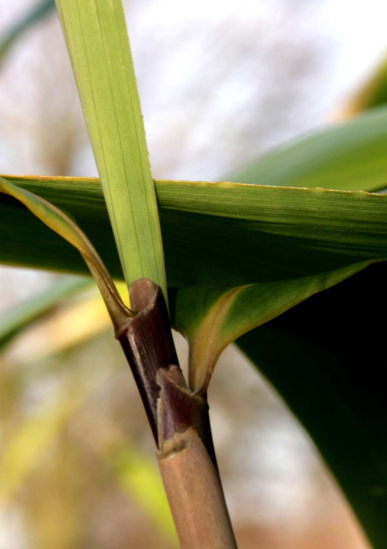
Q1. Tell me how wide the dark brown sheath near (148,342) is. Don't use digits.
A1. Nine millimetres.

